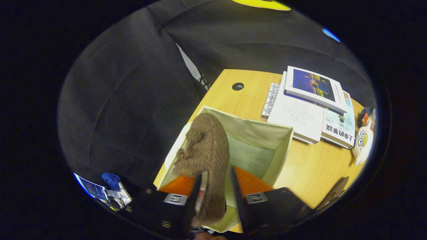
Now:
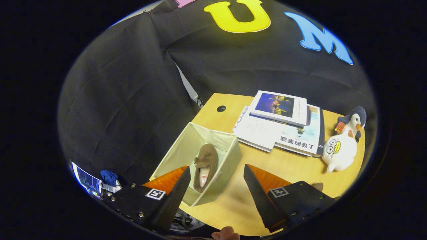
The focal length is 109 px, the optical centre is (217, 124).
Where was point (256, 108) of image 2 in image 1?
[293, 85]
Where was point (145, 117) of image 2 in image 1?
[140, 105]
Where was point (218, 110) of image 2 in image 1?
[234, 88]
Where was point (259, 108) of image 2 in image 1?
[297, 86]
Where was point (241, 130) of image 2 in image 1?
[279, 115]
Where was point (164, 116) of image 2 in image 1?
[164, 102]
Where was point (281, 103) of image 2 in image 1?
[319, 83]
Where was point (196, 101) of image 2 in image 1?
[199, 81]
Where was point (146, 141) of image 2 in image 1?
[145, 133]
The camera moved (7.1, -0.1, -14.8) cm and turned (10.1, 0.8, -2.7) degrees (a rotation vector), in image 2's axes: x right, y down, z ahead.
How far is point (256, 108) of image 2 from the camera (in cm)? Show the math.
Same point in image 1: (293, 85)
Lens distortion: too large to triangulate
Estimated depth ~ 42.1 cm
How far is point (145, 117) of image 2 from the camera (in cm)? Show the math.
Same point in image 1: (140, 105)
Lens distortion: too large to triangulate
Estimated depth ~ 71.1 cm
